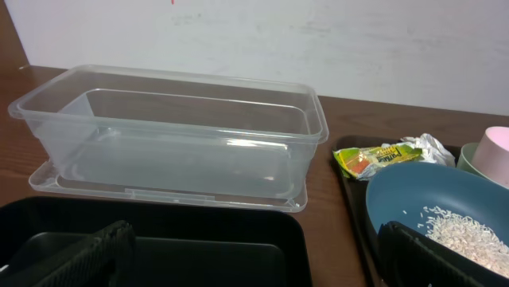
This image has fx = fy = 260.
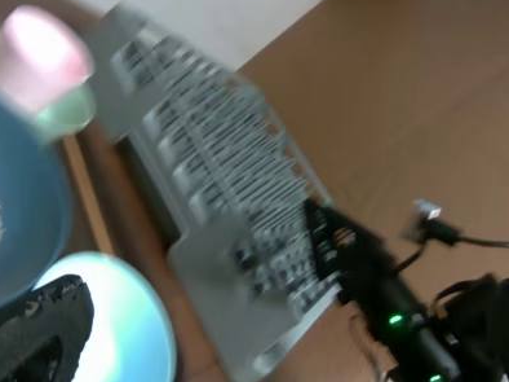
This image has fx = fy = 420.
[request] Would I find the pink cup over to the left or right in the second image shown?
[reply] Left.
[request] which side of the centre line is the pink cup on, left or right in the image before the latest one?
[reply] Right.
